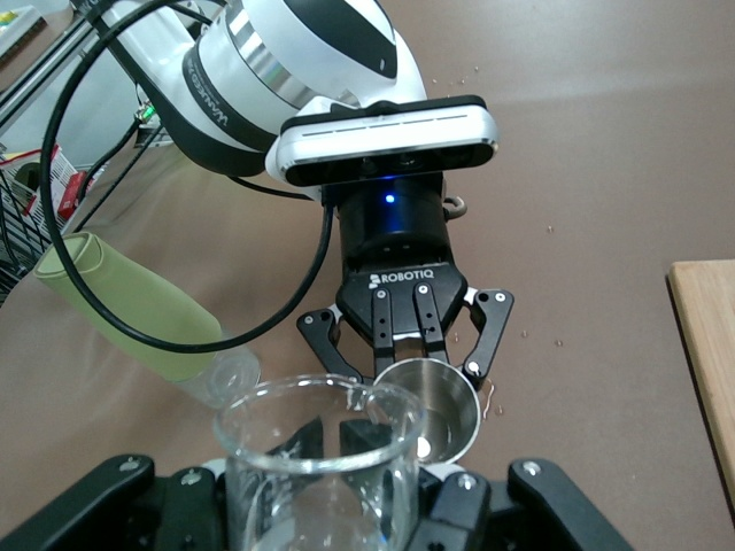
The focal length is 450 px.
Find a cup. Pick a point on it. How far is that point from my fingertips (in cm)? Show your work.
Where the fingertips would meet: pixel (341, 439), depth ≈ 16.4 cm
Cup: pixel (323, 467), depth ≈ 10.4 cm
Forward = object depth - fingertip depth = 10.4 - 16.4 = -6.0 cm
Right of the fingertips ≈ 0.0 cm
Down from the fingertips ≈ -1.5 cm
Distance = √(forward² + right² + down²) = √((-6.0)² + 0.0² + (-1.5)²) = 6.2 cm
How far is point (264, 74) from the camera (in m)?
0.250
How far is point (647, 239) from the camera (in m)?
0.453
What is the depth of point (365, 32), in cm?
24.0
